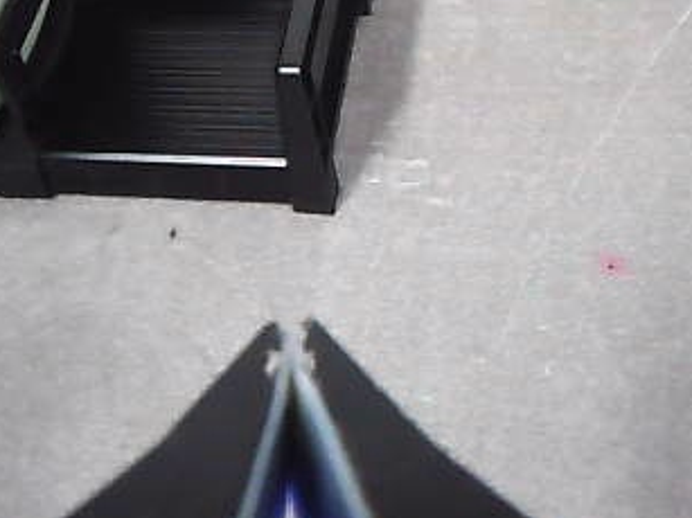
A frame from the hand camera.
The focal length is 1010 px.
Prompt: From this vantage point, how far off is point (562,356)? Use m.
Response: 0.341 m

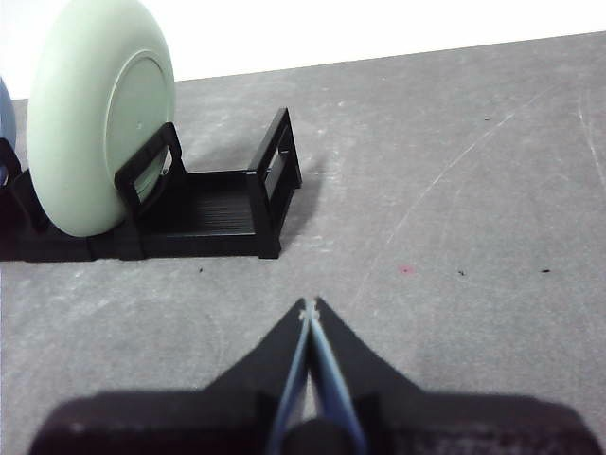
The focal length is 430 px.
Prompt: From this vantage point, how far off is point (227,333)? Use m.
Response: 0.286 m

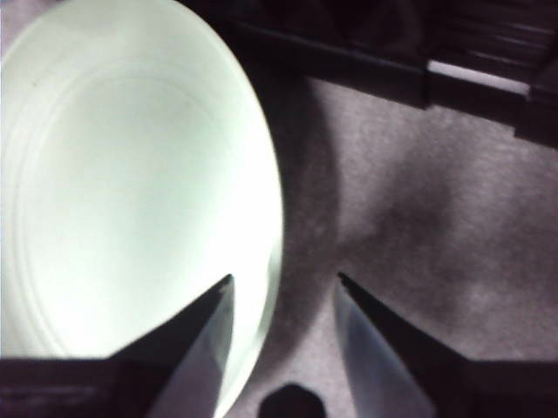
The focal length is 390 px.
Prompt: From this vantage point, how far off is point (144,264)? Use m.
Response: 0.188 m

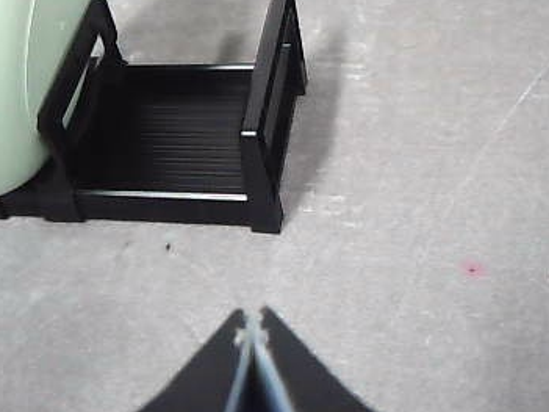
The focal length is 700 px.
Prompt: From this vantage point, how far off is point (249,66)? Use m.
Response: 0.438 m

